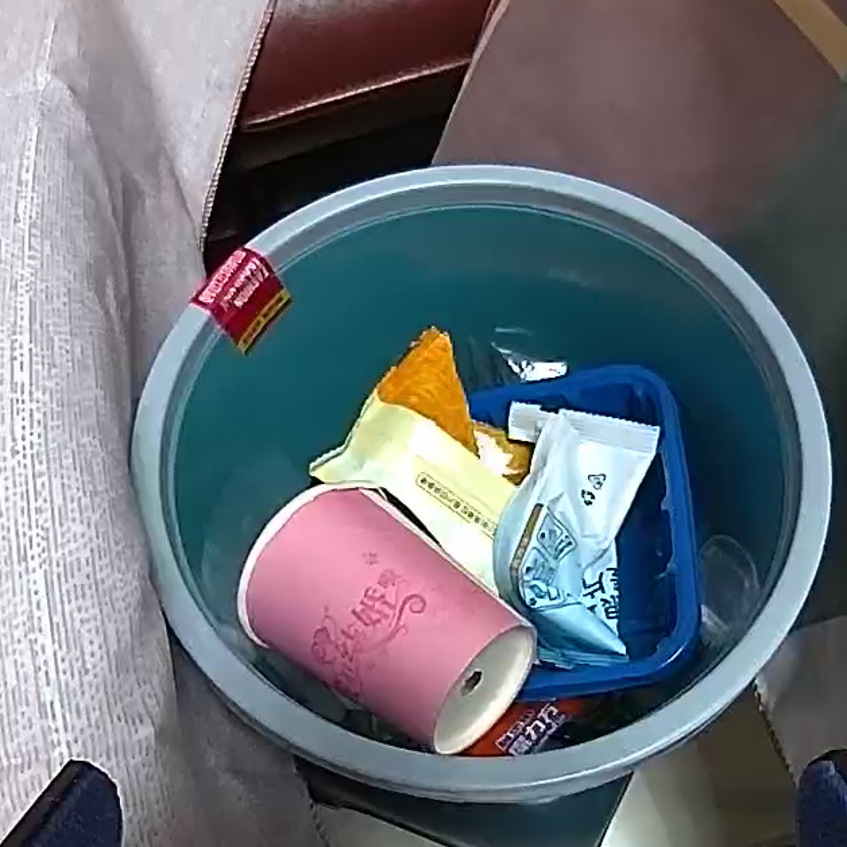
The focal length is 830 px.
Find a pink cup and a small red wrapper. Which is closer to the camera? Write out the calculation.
Pink cup: at (378, 617), depth ≈ 25.5 cm
Small red wrapper: at (242, 298), depth ≈ 29.3 cm
Comparison: 25.5 < 29.3
Answer: pink cup
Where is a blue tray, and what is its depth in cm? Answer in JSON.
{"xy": [668, 542], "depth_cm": 30.5}
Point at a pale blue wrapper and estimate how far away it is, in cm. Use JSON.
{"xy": [580, 515], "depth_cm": 32.4}
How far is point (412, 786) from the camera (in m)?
0.218
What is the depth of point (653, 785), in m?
0.625
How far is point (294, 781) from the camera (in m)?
0.274
